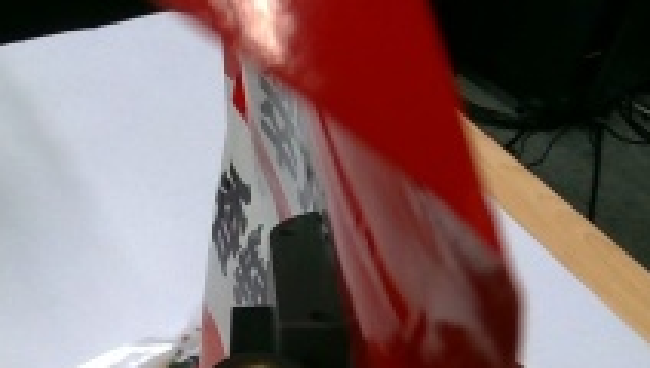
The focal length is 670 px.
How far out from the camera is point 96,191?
1.494 feet

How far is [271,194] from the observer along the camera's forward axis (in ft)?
0.402

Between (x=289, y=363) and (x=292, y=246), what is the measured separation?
24 mm

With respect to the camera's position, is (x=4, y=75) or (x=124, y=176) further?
(x=4, y=75)

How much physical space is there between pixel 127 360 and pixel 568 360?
26.0 centimetres

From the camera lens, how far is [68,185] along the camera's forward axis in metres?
0.456

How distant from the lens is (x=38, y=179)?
455 mm

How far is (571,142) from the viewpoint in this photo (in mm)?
1790

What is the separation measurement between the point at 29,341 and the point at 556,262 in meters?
0.345

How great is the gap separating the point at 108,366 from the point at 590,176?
1.553 meters

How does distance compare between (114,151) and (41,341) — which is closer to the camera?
(41,341)

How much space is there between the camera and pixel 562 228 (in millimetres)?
512

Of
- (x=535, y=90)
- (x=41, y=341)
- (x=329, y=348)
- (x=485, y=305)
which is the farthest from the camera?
(x=535, y=90)

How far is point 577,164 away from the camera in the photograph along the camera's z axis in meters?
1.727

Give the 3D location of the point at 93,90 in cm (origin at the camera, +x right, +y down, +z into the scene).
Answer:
(-19.2, -7.8, 54.4)

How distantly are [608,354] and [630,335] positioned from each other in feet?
0.079

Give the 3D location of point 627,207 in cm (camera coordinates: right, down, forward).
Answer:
(70.6, 5.7, 162.9)

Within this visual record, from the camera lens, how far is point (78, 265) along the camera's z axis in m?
0.405

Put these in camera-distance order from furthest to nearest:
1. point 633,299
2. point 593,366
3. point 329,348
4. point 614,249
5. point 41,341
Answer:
point 614,249 > point 633,299 > point 593,366 > point 41,341 > point 329,348

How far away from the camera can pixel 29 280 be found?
390 millimetres

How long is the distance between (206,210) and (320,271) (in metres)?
0.378

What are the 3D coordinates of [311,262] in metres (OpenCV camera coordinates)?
(-0.002, 0.011, 0.090)

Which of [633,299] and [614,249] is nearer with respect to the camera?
[633,299]
